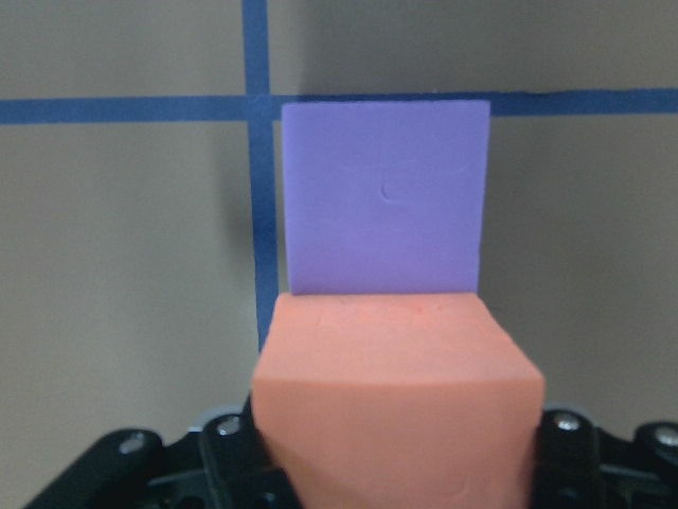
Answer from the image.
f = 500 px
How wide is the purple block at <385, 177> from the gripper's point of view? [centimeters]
About 6.1 centimeters.
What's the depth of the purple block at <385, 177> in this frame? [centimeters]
About 14.9 centimeters.
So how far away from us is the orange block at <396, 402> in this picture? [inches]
About 4.1 inches.
